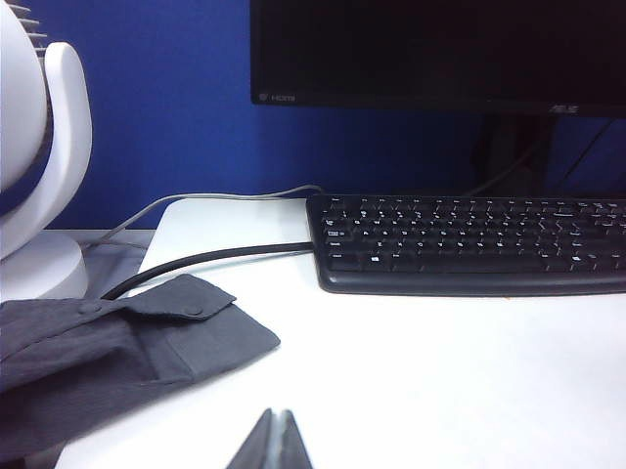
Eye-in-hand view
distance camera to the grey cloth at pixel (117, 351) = 0.23 m.
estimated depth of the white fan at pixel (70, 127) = 0.36 m.
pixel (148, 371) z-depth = 0.24 m.
